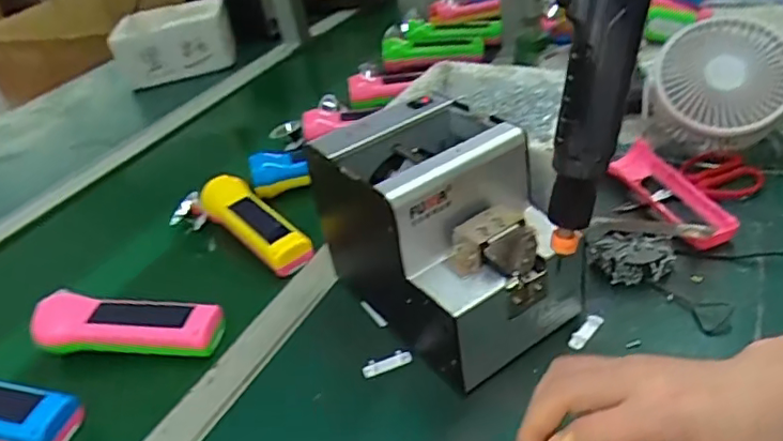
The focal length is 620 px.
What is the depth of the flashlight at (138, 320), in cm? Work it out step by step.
Opposite edges: (30, 320), (224, 326)
Real size: about 17.0 cm
Apparent size = sqrt((224 - 30)^2 + (326 - 320)^2) = 194 px
Depth = focal length * real size / apparent size = 620 * 17.0 / 194 = 54.3 cm
